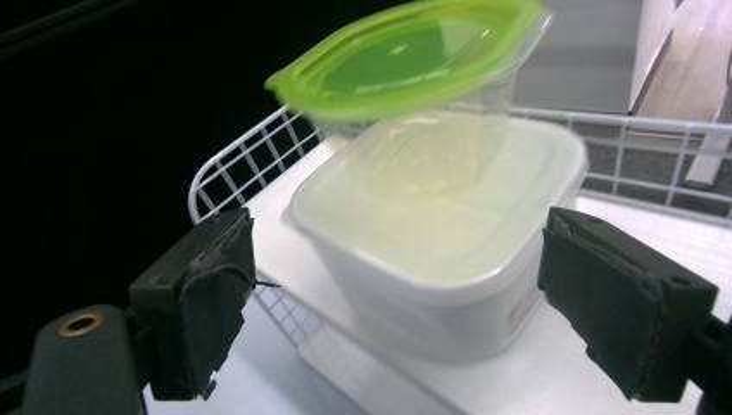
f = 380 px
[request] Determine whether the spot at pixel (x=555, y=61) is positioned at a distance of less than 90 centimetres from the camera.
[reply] Nope.
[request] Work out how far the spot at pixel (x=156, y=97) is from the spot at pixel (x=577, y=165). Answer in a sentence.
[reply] A string stretched from the spot at pixel (x=156, y=97) to the spot at pixel (x=577, y=165) would measure 108.5 centimetres.
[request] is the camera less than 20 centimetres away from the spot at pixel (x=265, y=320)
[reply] Nope.
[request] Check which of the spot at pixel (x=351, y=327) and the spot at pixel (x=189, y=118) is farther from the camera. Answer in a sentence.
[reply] Depth comparison of the spot at pixel (x=351, y=327) and the spot at pixel (x=189, y=118): the farther is the spot at pixel (x=189, y=118).
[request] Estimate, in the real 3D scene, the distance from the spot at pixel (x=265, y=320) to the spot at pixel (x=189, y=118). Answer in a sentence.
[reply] The straight-line distance between the spot at pixel (x=265, y=320) and the spot at pixel (x=189, y=118) is 78.0 centimetres.
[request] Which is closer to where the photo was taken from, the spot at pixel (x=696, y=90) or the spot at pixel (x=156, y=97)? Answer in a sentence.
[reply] The nearer to the camera, of the spot at pixel (x=696, y=90) and the spot at pixel (x=156, y=97), is the spot at pixel (x=156, y=97).
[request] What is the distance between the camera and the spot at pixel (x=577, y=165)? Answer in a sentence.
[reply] The distance between the lens and the spot at pixel (x=577, y=165) is 16.0 centimetres.
